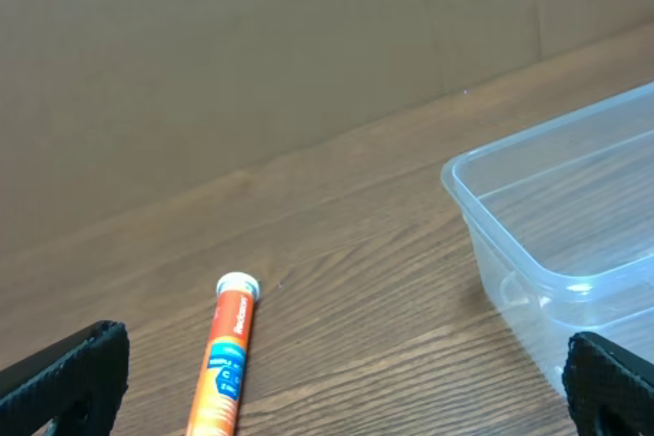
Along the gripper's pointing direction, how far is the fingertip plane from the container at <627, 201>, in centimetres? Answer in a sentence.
To be level with the container at <627, 201>, the gripper must still advance 22.8 cm.

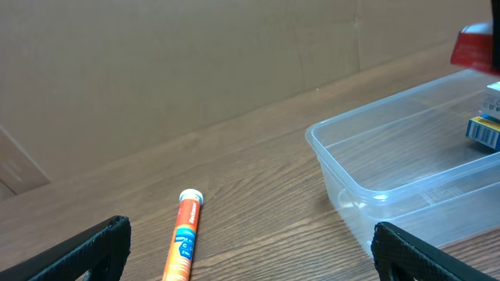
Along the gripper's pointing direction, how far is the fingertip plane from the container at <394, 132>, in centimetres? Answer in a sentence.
To be level with the container at <394, 132>, the gripper must still advance 21.5 cm.

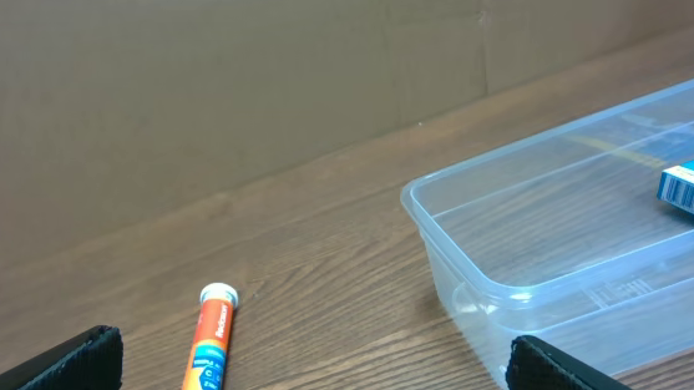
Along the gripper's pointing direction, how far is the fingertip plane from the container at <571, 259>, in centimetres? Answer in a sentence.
To be level with the container at <571, 259>, the gripper must still advance 19.3 cm.

